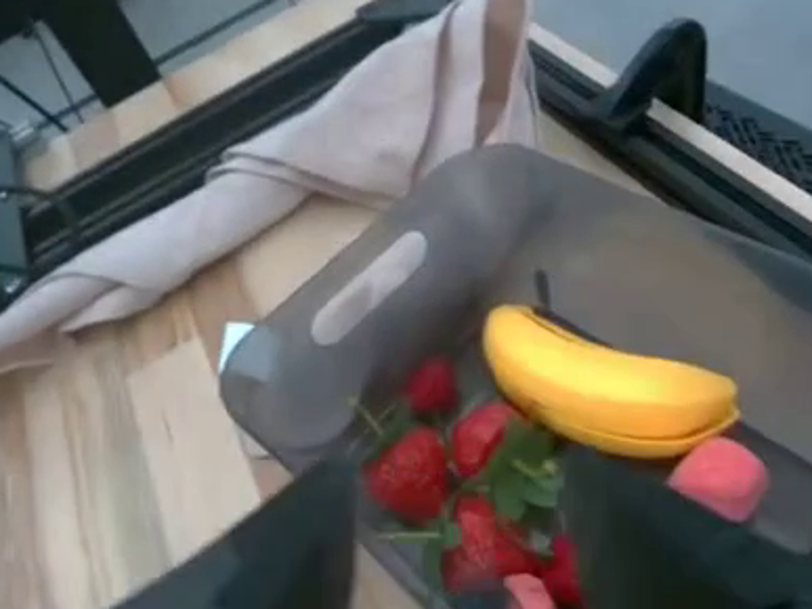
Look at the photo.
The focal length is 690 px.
lateral delta fingertips to the pink berry
(Unit: inches)
right: 3.6 inches
What distance along the pointing axis separates the jaws from the pink berry? (Unit: inches)
3.8 inches
